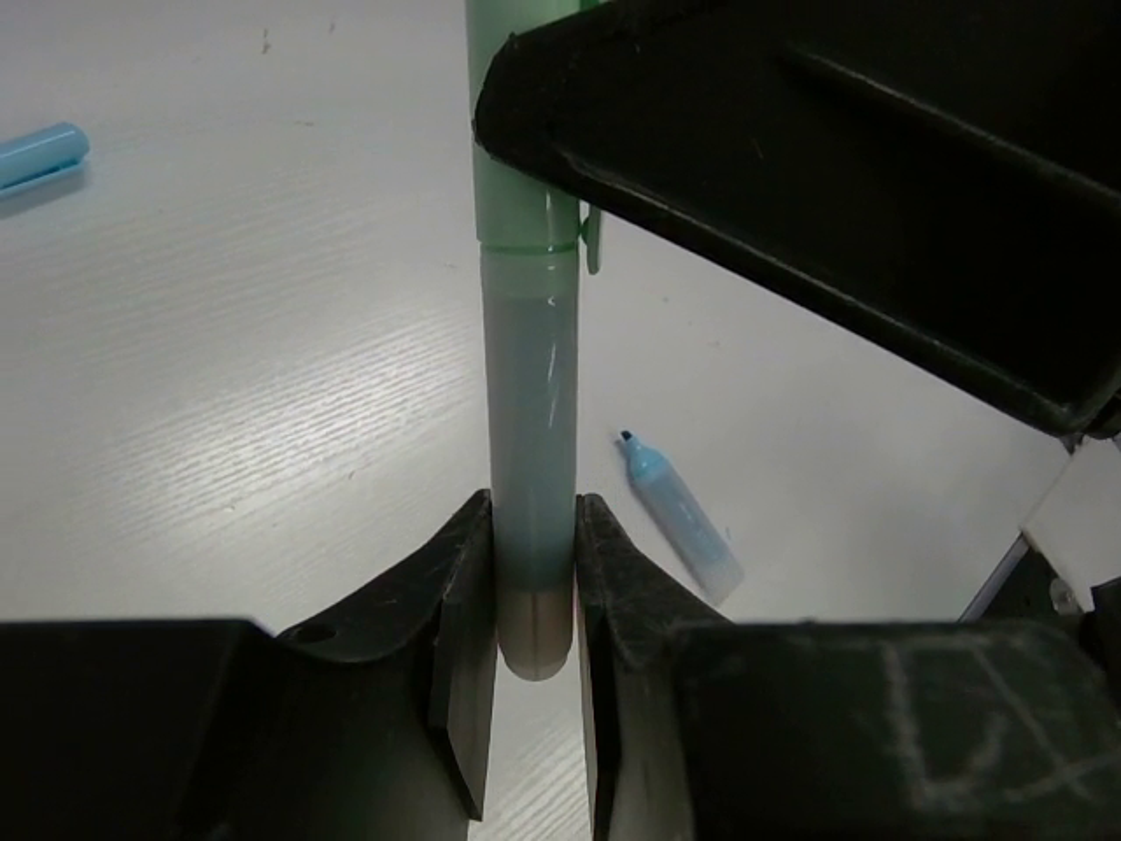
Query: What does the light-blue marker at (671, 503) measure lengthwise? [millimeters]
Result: 104 mm
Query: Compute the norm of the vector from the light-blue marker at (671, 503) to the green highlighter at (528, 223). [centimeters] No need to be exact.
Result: 29 cm
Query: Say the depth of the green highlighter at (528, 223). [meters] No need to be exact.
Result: 0.09 m
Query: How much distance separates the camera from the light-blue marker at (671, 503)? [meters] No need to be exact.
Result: 0.37 m
